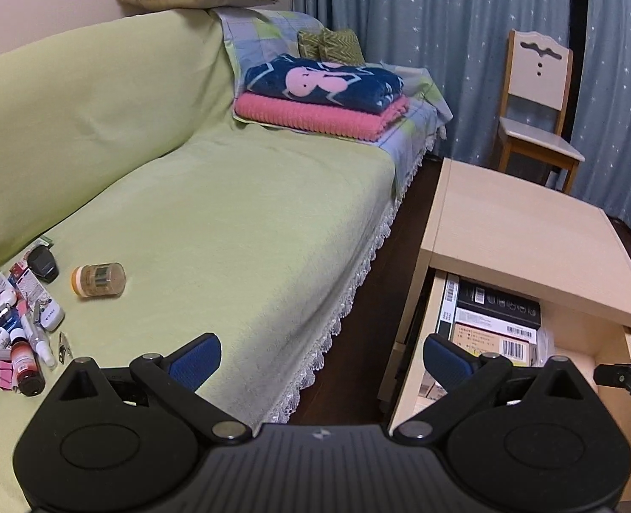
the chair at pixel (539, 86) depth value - 1.086 m
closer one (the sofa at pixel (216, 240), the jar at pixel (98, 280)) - The jar
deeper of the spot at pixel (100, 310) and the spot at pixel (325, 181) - The spot at pixel (325, 181)
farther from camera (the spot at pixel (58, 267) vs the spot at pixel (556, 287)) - The spot at pixel (58, 267)
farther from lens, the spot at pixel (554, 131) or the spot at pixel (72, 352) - The spot at pixel (554, 131)
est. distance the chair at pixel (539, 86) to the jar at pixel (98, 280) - 1.757 m
